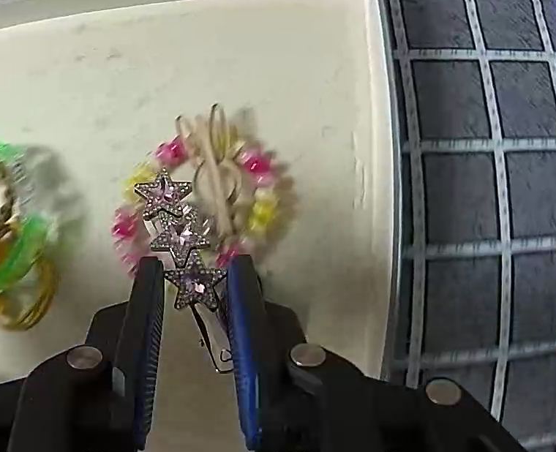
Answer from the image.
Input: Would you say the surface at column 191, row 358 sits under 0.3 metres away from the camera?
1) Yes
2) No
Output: 1) Yes
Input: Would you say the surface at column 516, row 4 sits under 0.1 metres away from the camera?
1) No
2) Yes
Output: 1) No
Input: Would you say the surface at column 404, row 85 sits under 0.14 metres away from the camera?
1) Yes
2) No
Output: 2) No
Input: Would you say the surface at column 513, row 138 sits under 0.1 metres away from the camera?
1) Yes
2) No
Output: 2) No
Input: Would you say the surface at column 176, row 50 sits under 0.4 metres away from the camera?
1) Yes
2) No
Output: 1) Yes
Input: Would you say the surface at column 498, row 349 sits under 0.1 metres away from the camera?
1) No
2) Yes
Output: 1) No
